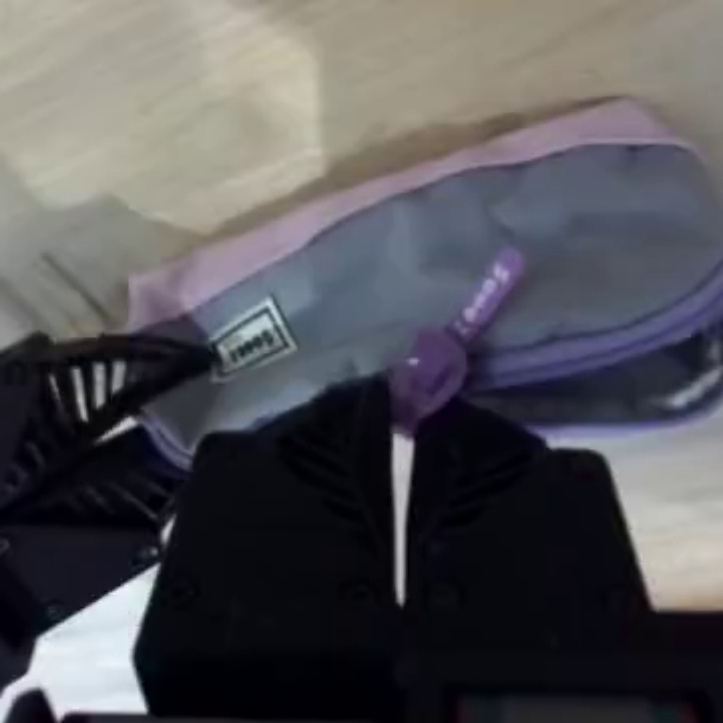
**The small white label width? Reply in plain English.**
My estimate is 0.019 m.

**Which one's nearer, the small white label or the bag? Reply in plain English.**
The bag, it seems.

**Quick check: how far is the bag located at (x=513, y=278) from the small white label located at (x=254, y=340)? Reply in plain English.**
Somewhere around 0.096 m.

